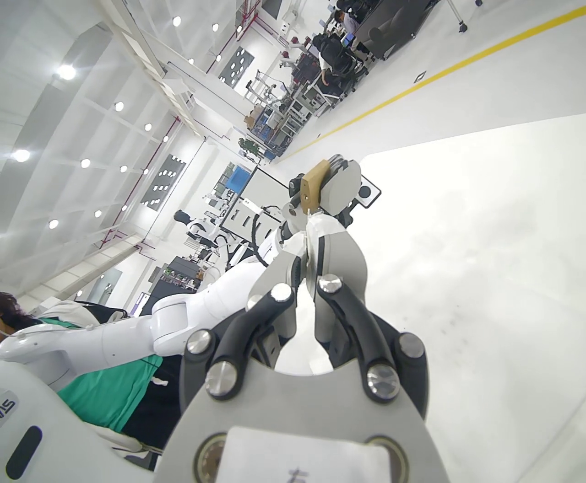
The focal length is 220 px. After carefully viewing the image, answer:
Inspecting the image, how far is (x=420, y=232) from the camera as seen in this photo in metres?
0.417

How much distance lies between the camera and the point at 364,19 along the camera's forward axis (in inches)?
127.36

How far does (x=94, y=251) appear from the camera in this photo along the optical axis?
528.9 cm

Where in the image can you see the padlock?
(313, 185)

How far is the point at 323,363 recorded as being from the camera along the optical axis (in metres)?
0.454

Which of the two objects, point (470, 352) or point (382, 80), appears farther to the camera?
point (382, 80)

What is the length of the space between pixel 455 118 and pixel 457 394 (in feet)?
6.128

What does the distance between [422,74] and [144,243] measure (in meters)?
6.864

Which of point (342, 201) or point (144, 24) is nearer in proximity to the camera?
point (342, 201)

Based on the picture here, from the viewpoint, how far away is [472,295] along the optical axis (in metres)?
0.291

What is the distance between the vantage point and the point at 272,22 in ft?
18.812

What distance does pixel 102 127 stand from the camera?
3.774 m

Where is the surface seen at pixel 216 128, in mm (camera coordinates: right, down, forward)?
(-2357, -2724, 5984)

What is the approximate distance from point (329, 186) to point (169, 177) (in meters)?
7.005

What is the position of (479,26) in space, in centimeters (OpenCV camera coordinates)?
(161.3, -182.3, 187.5)

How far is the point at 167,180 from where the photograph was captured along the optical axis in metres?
5.980

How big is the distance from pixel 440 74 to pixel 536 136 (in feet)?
7.661

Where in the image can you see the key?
(309, 213)

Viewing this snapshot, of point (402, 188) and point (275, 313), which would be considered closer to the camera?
point (275, 313)
